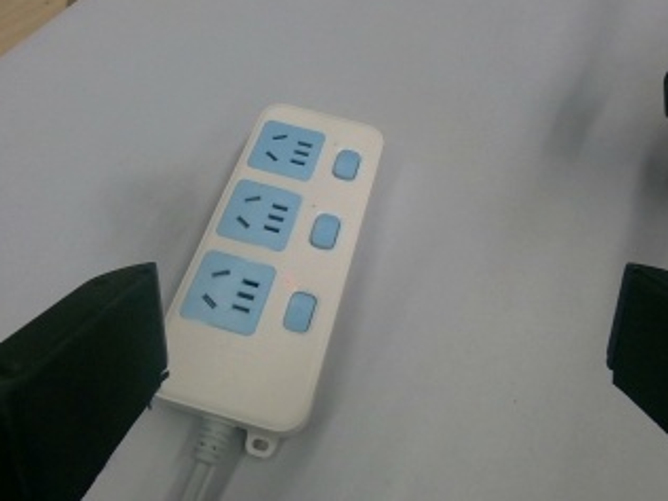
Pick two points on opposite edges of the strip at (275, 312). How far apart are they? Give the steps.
Real span ≈ 7.0 cm
Endpoints: (180, 286), (333, 328)
Apparent span = √((333 − 180)² + (328 − 286)²) = 159 px
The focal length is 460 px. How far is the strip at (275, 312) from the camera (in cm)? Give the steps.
Depth = focal length × real span / apparent span = 460 × 7.0 / 159 = 20.3 cm
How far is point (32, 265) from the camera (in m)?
0.233
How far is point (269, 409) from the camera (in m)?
0.181
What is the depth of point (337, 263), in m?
0.213
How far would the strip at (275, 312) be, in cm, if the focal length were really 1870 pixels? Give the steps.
Depth = focal length × real span / apparent span = 1870 × 7.0 / 159 = 82.3 cm
